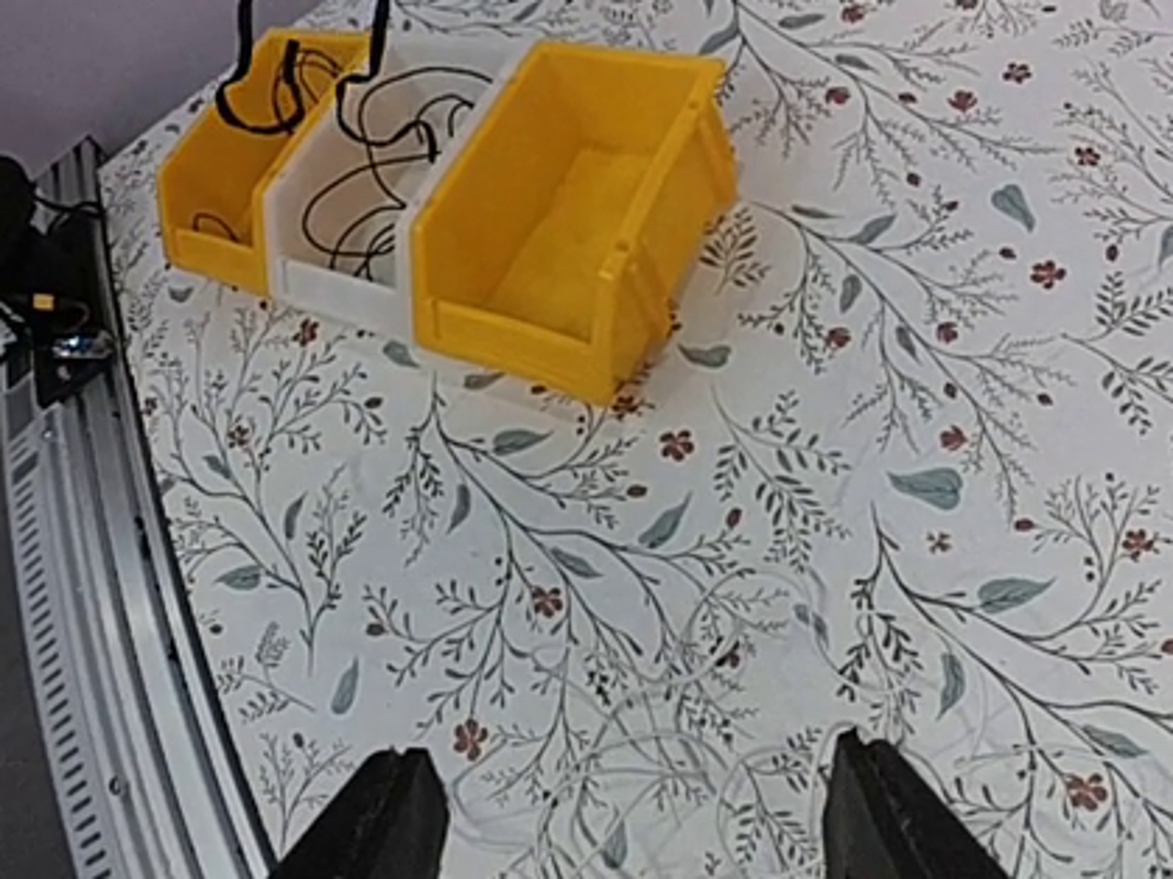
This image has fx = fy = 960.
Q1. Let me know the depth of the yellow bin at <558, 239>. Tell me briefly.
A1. Its depth is about 21.4 inches.

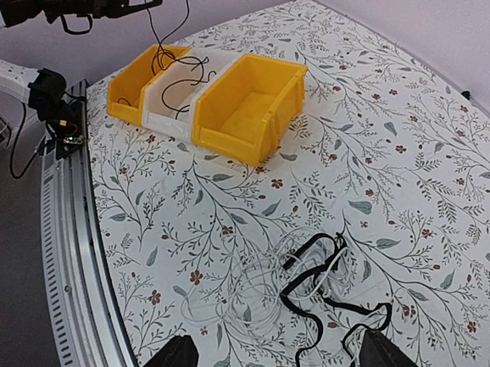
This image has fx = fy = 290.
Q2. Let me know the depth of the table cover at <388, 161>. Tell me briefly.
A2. Its depth is about 16.0 inches.

